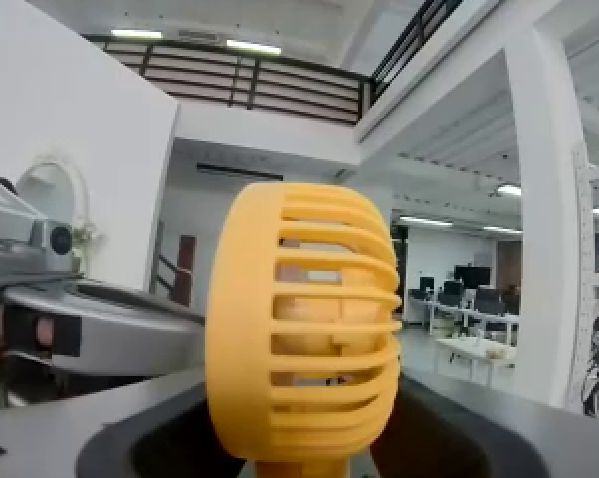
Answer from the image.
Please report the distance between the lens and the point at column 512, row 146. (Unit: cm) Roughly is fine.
280 centimetres.

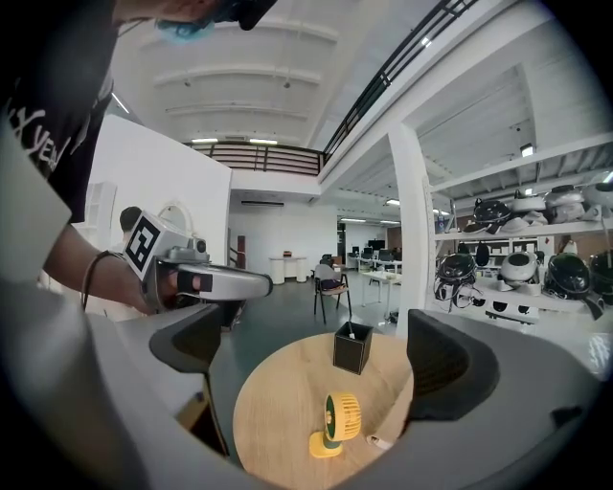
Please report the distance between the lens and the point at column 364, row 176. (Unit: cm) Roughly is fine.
292 centimetres.

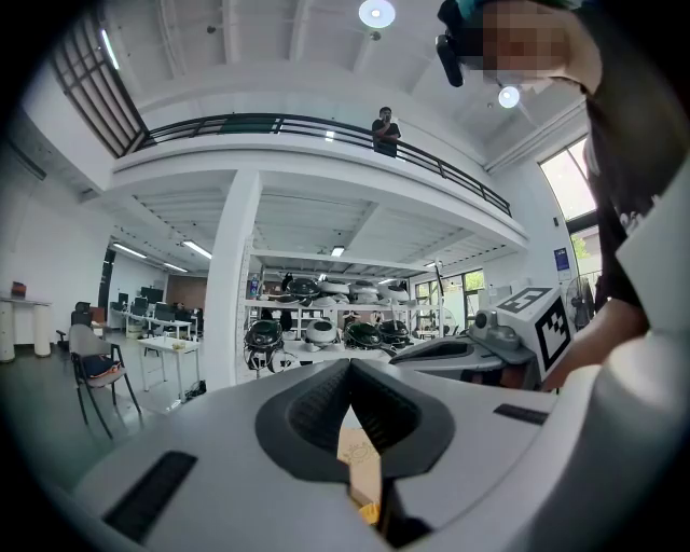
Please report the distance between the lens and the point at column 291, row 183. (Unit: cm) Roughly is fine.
150 centimetres.

